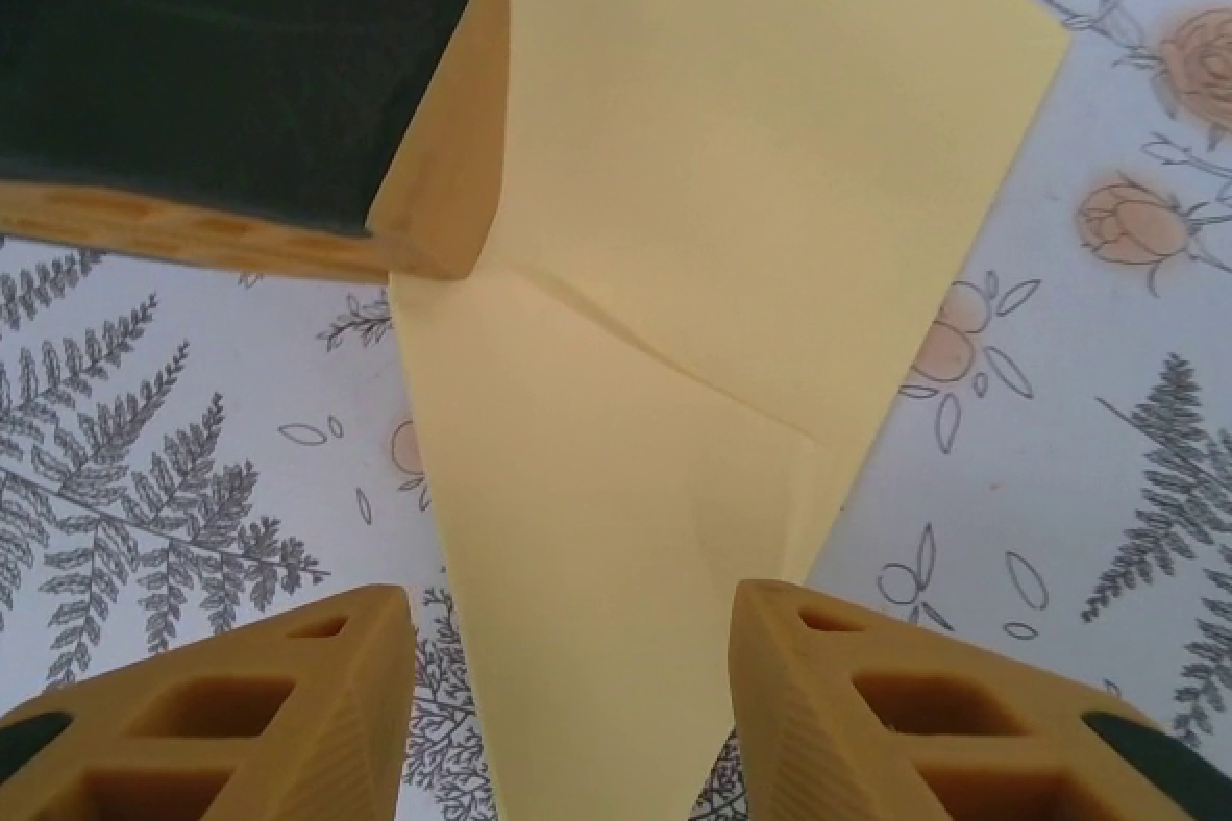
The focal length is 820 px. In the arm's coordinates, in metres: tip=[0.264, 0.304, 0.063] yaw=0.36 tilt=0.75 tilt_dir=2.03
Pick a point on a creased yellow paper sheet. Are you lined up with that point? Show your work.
Creased yellow paper sheet: pixel (776, 96)
Spot straight below the gripper: (597, 606)
Error right in the image ≈ 0.037 m
Error up in the image ≈ 0.095 m
Image right, in the arm's axes = (cos(yaw), sin(yaw)) = (cos(0.36), sin(0.36)) = (0.936, 0.352)
Image up, in the arm's axes = (-sin(yaw), cos(yaw)) = (-0.352, 0.936)
Move = error right × image right + error up × image up = 0.037 × (0.936, 0.352) + 0.095 × (-0.352, 0.936) = (0.001, 0.102) m
Target = tip + move = (0.264, 0.304) + (0.001, 0.102) = (0.265, 0.406) m
Distance to move = √(0.001² + 0.102²) = 0.102 m
Lined up (within 0.02 m)? 0.102 ≥ 0.02, so no
